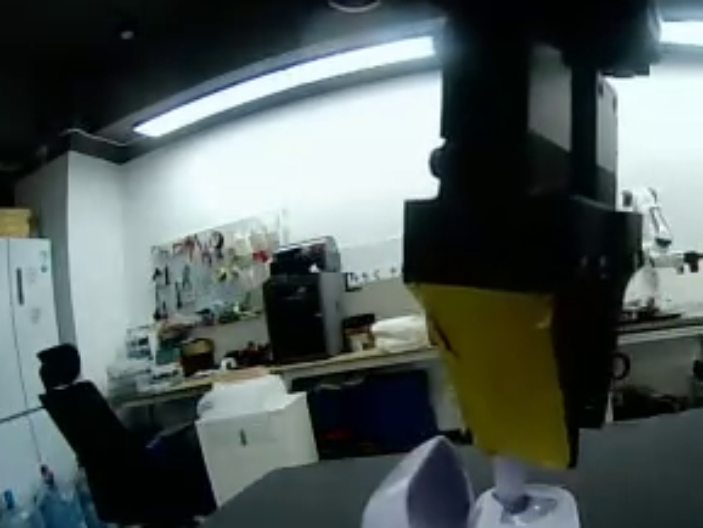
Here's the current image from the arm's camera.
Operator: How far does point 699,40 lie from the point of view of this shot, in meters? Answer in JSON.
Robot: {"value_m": 2.443}
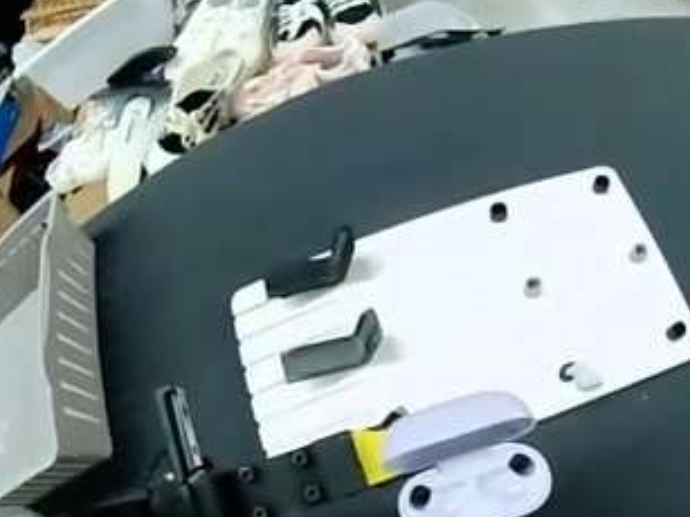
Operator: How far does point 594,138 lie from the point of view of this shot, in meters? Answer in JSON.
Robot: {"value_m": 0.342}
